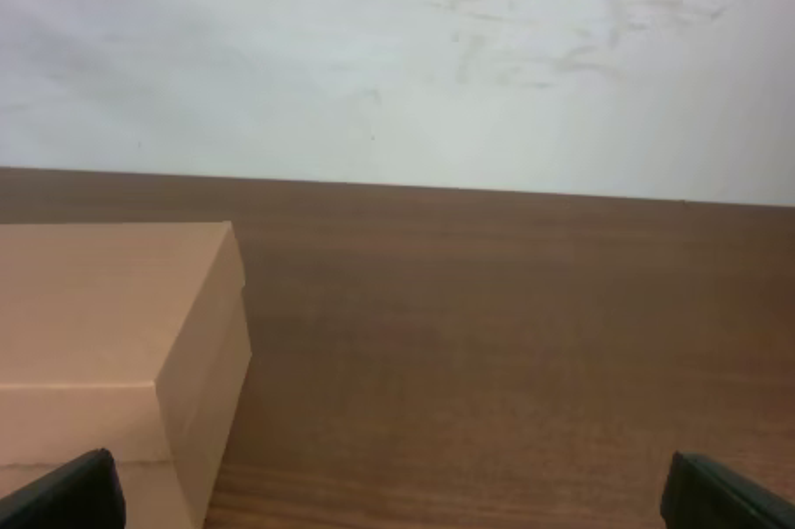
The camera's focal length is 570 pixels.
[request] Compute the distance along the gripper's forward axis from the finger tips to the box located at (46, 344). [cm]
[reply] 12.4
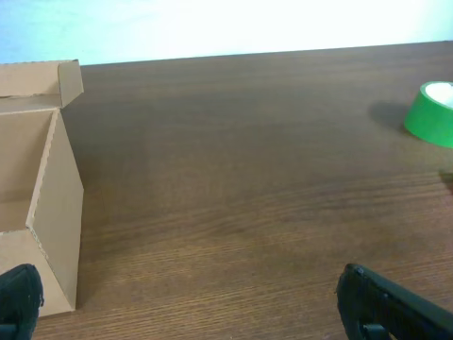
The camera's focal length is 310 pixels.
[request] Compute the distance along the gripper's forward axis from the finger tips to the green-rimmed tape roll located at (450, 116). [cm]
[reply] 29.4
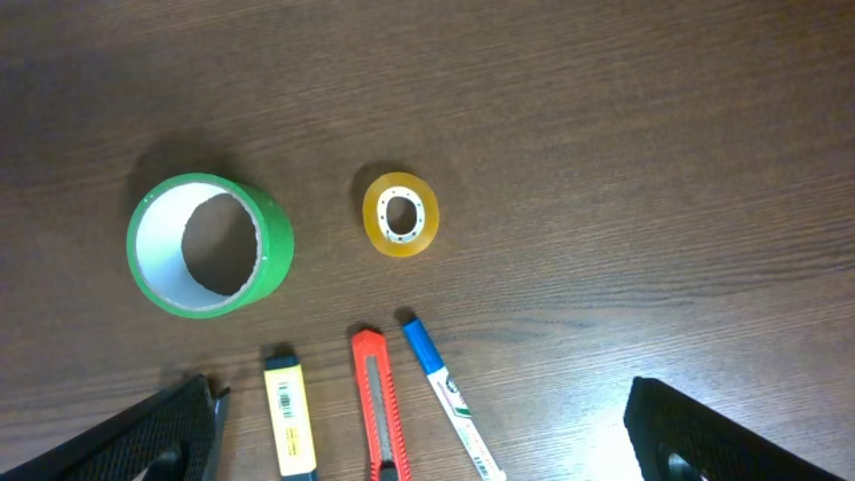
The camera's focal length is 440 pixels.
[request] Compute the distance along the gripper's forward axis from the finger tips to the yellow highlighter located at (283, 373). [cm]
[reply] 16.2
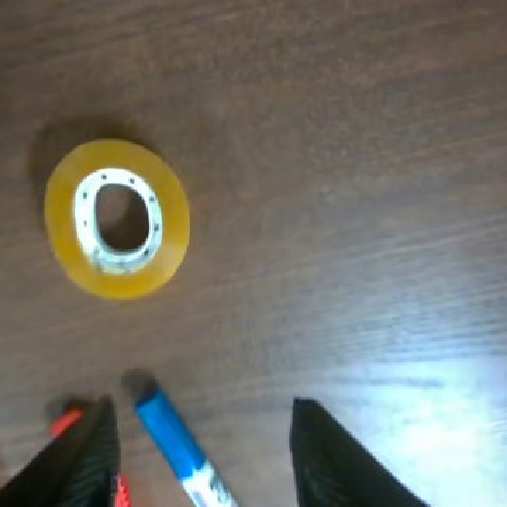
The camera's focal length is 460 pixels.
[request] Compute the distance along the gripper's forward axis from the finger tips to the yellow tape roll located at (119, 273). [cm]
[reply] 7.8
